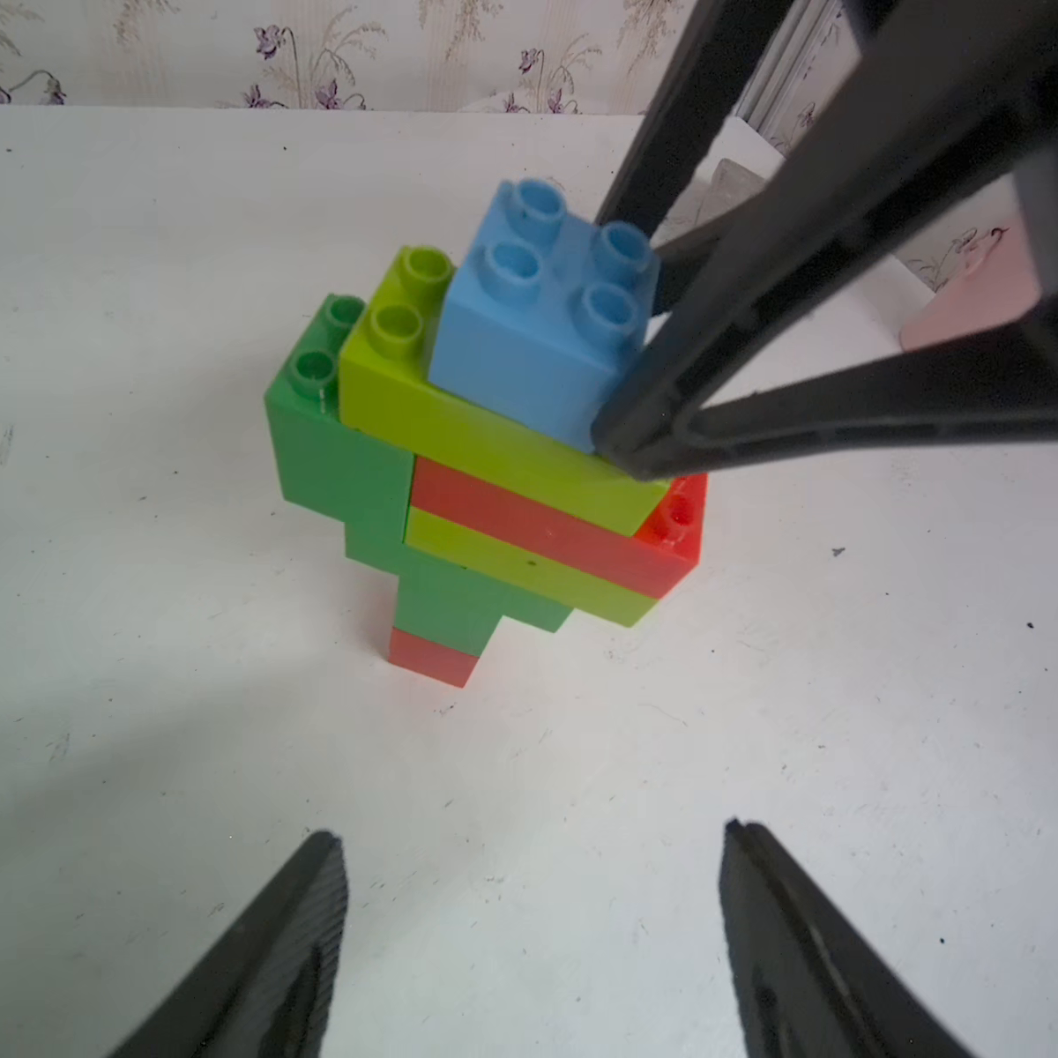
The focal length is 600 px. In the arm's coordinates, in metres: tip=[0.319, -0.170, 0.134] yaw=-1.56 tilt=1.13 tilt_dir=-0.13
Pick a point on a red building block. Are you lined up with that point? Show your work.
Red building block: at (493, 493)
Going straight down, the gripper lands at: (434, 927)
Error right in the image ≈ -0.014 m (measured in the arm's xy plane; from this camera angle, the point appears right of the landing spot)
Error up in the image ≈ 0.056 m
Image right, in the arm's axes = (cos(yaw), sin(yaw)) = (cos(-1.56), sin(-1.56)) = (0.011, -1.000)
Image up, in the arm's axes = (-sin(yaw), cos(yaw)) = (1.000, 0.011)
Move = error right · image right + error up · image up = -0.014 · (0.011, -1.000) + 0.056 · (1.000, 0.011) = (0.056, 0.015) m
Goal = tip + move = (0.319, -0.170) + (0.056, 0.015) = (0.375, -0.155) m
Distance to move = √(0.056² + 0.015²) = 0.058 m
Lined up (within 0.02 m)? 0.058 ≥ 0.02, so no
